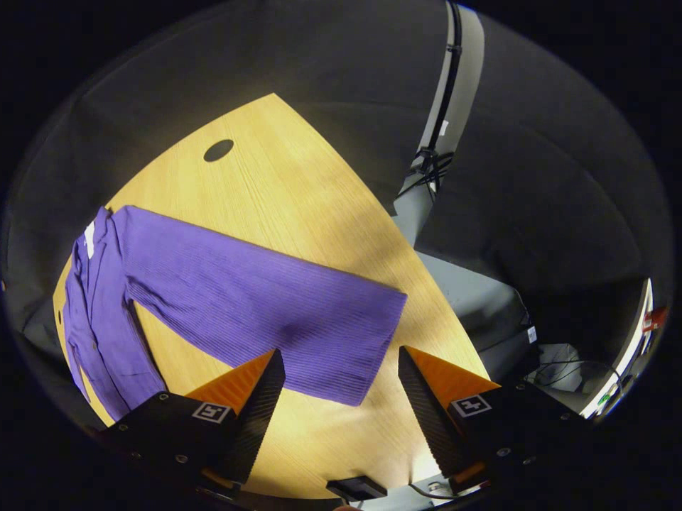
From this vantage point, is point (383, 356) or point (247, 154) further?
point (247, 154)

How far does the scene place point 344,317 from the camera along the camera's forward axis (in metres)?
0.186

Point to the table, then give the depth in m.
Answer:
(275, 184), 0.244 m

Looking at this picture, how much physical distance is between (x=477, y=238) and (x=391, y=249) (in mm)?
732

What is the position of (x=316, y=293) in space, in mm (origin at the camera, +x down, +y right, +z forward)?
(38, -21, 195)

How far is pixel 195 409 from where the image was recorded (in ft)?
0.179

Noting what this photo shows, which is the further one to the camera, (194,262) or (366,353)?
(194,262)

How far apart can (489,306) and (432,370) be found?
0.970m

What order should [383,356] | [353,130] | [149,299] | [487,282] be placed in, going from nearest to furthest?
1. [383,356]
2. [149,299]
3. [353,130]
4. [487,282]

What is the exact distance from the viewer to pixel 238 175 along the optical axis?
257 millimetres

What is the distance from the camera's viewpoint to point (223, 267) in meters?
0.212

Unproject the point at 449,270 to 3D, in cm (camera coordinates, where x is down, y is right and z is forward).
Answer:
(7.1, 48.6, 93.5)

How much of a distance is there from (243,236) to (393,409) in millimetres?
242

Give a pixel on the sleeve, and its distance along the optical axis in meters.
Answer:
(261, 312), 0.192 meters

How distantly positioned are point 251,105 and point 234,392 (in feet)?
1.653

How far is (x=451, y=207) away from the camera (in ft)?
2.373

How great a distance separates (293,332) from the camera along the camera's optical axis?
18.4 centimetres

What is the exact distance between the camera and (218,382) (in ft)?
0.288

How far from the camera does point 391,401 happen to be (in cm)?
15.6
